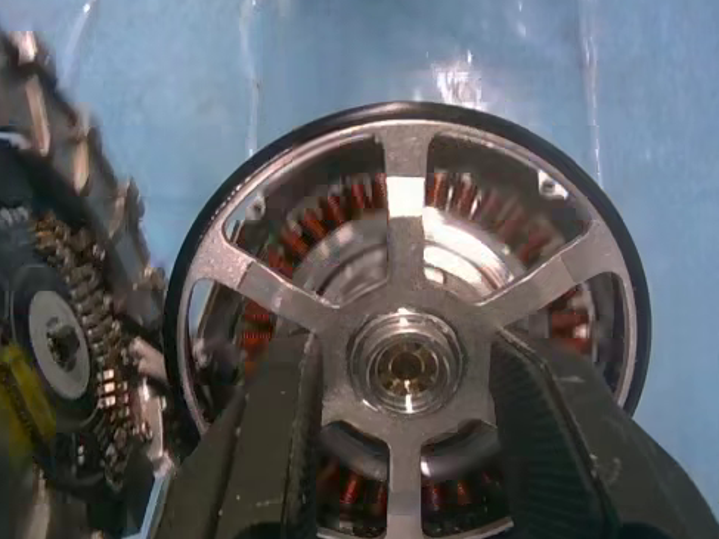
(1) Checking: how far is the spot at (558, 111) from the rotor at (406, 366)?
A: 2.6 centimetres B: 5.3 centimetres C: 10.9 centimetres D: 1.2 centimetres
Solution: C
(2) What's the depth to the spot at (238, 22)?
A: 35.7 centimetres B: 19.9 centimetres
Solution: B
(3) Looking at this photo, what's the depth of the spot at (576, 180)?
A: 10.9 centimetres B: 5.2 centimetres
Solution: A
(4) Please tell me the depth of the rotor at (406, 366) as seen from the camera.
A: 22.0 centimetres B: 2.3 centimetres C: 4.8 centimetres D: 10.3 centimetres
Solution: D
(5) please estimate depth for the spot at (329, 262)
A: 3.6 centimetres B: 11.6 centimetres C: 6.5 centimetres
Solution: B
